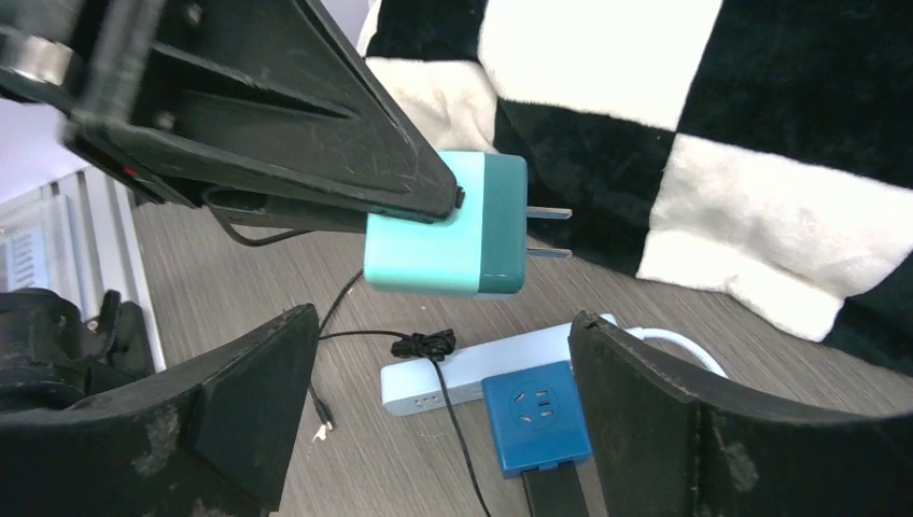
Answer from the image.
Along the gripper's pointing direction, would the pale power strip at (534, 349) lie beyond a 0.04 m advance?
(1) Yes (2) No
1
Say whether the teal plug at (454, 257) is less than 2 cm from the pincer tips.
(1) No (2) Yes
1
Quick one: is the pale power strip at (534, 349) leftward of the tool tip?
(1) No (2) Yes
1
